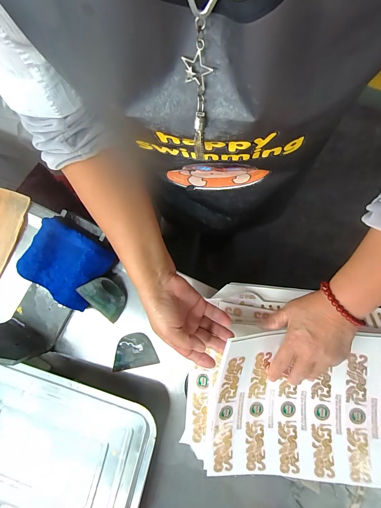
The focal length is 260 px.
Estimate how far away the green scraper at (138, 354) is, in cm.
47.8
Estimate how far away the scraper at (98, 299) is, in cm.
48.2
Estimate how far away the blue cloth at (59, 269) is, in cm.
48.2
